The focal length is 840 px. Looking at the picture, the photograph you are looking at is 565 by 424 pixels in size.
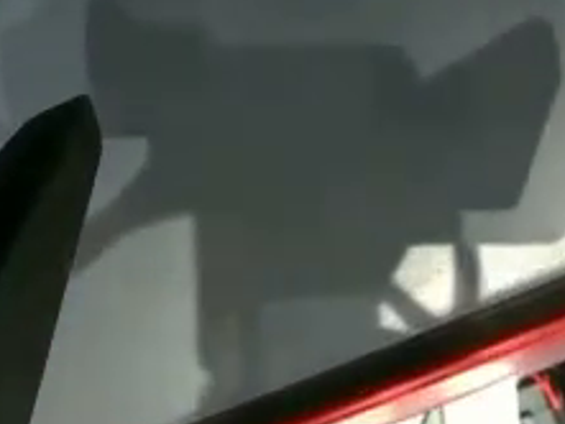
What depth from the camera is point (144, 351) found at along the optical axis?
0.617ft

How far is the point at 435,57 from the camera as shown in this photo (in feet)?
0.561

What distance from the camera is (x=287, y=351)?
18.5 centimetres

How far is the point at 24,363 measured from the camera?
0.347 ft

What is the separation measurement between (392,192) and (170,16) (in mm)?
59

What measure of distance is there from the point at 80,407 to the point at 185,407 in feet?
0.076

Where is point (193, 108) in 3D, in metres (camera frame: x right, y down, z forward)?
(-0.018, -0.022, 0.178)

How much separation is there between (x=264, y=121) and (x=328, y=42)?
21 mm

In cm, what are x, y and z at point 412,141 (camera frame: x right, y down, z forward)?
(2.8, -1.5, 17.5)

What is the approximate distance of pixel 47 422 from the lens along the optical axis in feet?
0.638

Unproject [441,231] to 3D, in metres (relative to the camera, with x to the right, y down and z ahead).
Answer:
(0.034, 0.004, 0.179)

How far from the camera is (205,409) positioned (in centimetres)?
19.0

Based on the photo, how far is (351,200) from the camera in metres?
0.179

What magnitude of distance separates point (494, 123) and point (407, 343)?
0.174ft

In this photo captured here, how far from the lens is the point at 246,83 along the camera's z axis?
0.176m

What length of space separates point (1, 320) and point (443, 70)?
10.6 cm

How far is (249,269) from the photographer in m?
0.183
